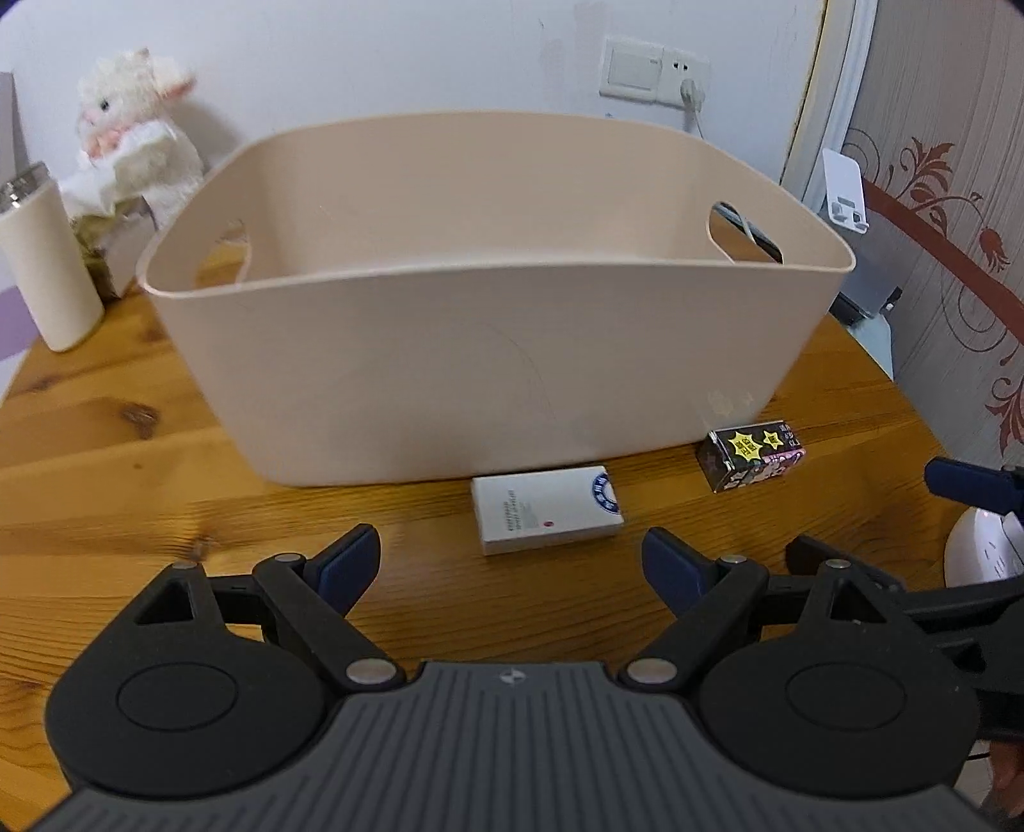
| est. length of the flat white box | 60 mm |
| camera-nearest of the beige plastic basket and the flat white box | the beige plastic basket |
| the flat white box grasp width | 31 mm |
